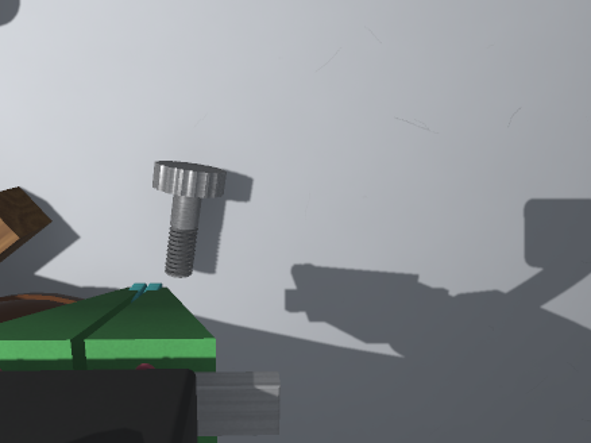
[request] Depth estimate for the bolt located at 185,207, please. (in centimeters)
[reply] 23.0
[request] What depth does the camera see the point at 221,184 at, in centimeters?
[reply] 23.2
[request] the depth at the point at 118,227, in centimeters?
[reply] 25.8
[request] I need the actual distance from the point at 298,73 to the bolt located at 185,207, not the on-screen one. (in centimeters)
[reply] 12.5
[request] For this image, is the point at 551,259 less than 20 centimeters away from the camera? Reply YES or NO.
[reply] NO
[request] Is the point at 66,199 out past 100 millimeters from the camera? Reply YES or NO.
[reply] YES
